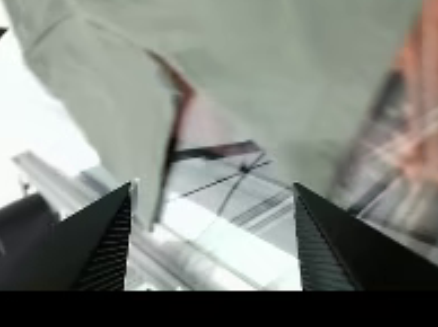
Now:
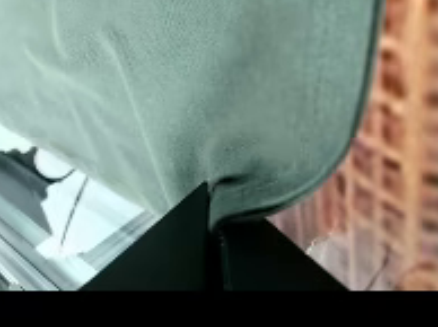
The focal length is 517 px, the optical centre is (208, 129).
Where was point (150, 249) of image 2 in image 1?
on the gripper
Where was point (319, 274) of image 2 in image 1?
on the gripper
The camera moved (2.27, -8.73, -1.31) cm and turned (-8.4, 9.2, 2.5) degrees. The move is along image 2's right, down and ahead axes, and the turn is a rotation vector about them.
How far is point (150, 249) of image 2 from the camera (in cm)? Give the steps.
Same point in image 1: it moves with the camera, so can't triangulate
Depth by eye: about 14.0 cm
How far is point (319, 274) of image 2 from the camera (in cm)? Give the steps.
Same point in image 1: it moves with the camera, so can't triangulate
Depth by eye: about 12.8 cm
